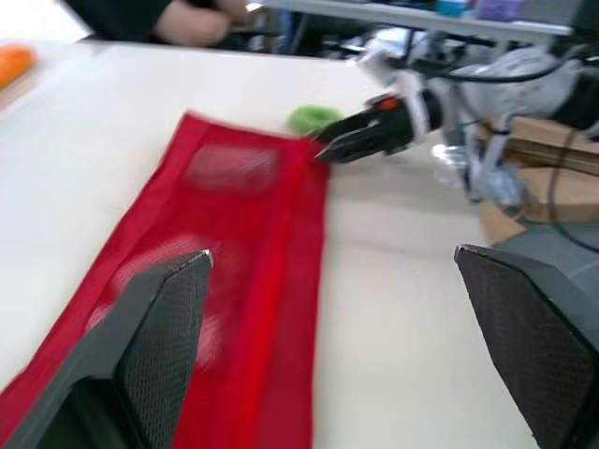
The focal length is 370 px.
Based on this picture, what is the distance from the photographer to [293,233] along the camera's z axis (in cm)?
31.4

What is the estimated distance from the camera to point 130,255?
285mm

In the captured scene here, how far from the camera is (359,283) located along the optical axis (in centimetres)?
28.8

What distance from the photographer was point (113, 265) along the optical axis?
27.8 centimetres

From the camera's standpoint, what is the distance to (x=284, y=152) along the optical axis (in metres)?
0.401

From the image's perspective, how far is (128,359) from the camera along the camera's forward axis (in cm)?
5.8

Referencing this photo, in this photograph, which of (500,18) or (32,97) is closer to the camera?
(32,97)

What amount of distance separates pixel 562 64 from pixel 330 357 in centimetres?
35.6

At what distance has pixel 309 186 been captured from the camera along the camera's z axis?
36.2cm

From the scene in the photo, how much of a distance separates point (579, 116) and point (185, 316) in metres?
0.432

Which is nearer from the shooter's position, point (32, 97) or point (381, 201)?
point (381, 201)

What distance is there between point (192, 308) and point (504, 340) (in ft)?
0.232

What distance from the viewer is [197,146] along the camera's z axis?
40.1 centimetres

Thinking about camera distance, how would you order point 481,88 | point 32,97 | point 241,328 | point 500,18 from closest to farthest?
1. point 241,328
2. point 481,88
3. point 32,97
4. point 500,18

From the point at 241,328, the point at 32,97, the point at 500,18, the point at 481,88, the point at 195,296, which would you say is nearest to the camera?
the point at 195,296

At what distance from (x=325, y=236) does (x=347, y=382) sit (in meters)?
0.128

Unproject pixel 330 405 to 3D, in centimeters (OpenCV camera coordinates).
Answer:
(1.8, 10.8, 22.1)

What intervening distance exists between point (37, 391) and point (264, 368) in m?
0.129

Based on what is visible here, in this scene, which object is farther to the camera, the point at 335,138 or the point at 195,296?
the point at 335,138

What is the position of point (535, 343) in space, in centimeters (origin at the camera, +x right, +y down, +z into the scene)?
(4.4, 2.2, 6.8)

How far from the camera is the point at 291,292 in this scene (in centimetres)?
27.3

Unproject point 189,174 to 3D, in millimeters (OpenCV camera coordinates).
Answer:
(-111, -52, 366)

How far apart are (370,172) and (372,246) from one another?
108 millimetres
